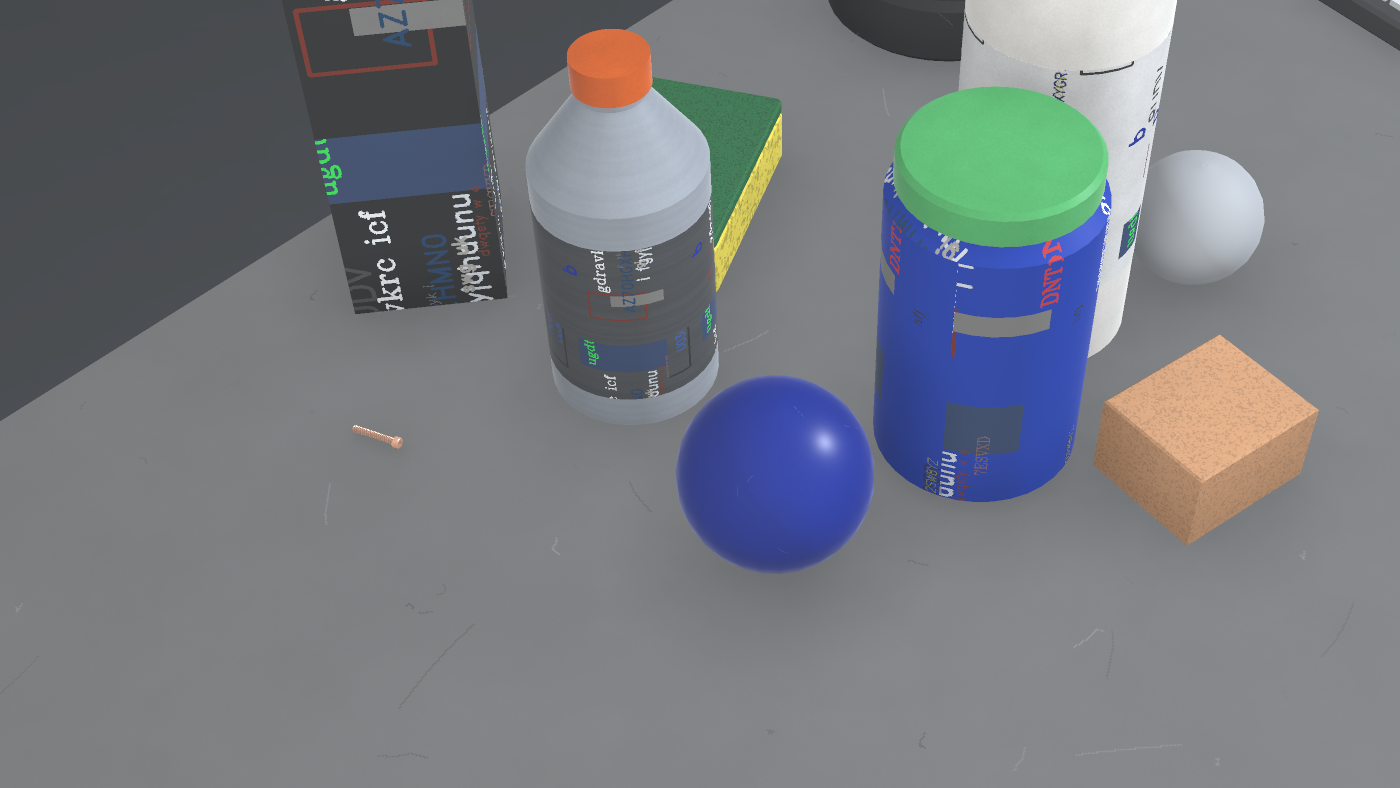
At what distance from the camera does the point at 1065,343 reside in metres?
0.665

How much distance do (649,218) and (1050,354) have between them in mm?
152

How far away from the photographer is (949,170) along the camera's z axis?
63.4 centimetres

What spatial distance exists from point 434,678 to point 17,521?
189mm

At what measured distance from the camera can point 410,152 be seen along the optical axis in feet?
2.459

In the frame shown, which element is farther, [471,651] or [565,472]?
[565,472]

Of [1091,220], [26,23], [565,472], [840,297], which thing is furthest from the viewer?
[26,23]

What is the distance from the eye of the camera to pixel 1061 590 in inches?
27.23

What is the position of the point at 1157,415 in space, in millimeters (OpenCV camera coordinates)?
(171, 8, 700)

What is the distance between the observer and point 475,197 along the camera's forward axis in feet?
2.525

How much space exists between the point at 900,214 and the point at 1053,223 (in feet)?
0.178

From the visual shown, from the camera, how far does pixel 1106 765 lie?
0.639 m

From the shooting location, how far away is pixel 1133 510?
717mm

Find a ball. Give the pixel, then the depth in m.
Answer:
(1198, 217), 0.762 m

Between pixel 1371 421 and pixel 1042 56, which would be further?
pixel 1371 421

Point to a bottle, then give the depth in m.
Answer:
(624,239), 0.686 m

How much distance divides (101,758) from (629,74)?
303mm

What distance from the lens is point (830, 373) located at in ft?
2.539

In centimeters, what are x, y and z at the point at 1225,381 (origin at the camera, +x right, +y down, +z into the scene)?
(20.0, -0.5, 71.1)
